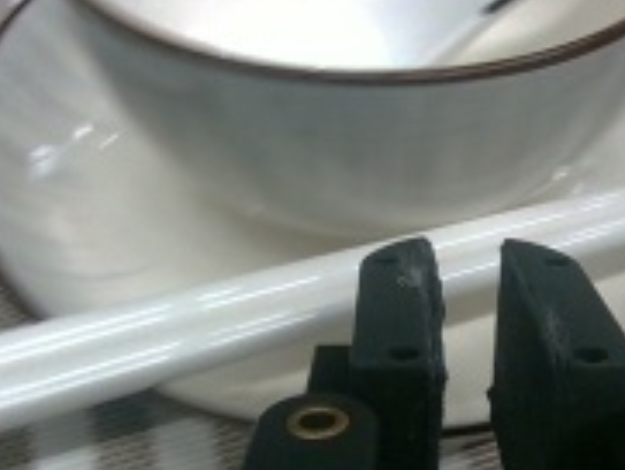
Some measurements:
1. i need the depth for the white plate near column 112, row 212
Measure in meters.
0.174 m
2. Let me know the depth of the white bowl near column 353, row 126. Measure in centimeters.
10.6 cm
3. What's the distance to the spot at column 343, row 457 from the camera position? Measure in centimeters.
6.3 cm
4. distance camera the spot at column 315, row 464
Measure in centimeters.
6.2 cm
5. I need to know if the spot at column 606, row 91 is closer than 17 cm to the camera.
yes
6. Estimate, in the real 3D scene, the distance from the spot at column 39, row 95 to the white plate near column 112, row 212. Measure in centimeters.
3.4 cm
